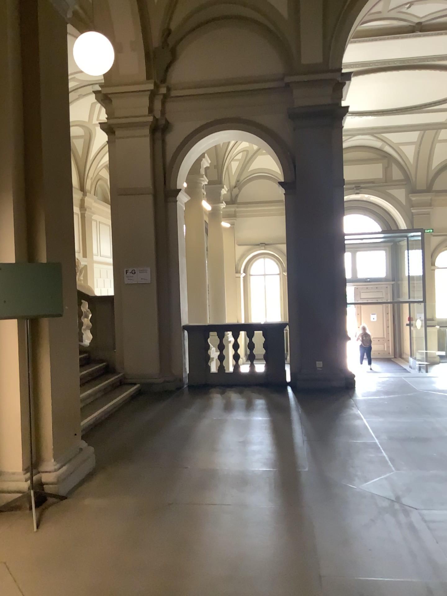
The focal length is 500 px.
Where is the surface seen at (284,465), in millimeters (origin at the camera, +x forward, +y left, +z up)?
(4250, -528, -1496)

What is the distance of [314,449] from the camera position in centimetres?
462

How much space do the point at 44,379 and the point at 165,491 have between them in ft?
4.14

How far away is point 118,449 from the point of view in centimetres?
478

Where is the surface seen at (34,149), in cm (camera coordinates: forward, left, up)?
(388, 147, 112)

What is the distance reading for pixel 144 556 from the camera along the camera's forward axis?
2904 mm

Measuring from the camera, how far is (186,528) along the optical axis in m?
3.22

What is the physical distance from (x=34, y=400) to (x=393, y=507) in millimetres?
2714

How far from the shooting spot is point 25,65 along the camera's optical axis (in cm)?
383

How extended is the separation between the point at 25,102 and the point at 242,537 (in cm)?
350

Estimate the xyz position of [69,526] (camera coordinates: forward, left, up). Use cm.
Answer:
(329, 101, -156)

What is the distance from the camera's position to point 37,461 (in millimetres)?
3811

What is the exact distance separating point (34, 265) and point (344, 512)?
2812mm

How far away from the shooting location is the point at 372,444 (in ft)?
15.4

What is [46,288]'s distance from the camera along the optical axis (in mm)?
3633

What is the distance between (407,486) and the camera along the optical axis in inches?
148
